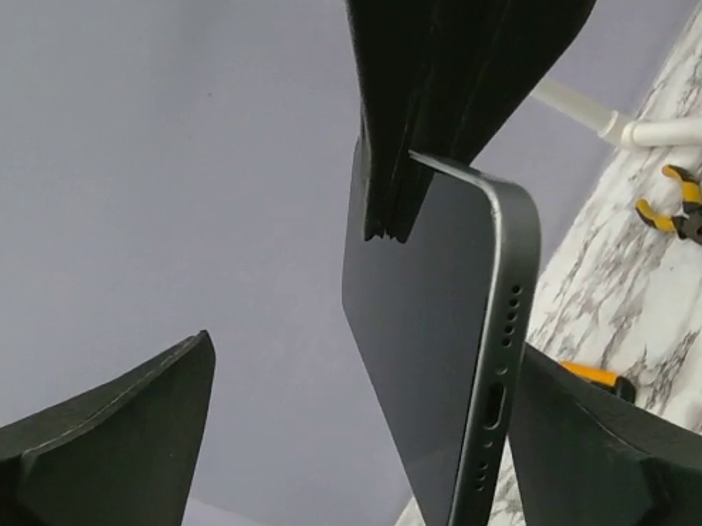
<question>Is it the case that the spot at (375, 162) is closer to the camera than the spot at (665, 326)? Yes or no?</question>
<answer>Yes.</answer>
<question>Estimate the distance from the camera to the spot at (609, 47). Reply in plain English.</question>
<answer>The camera's distance to the spot at (609, 47) comes out to 67.6 cm.</answer>
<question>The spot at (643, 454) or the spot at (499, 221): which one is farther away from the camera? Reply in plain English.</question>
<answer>Of the spot at (643, 454) and the spot at (499, 221), the one with the larger depth is the spot at (499, 221).</answer>
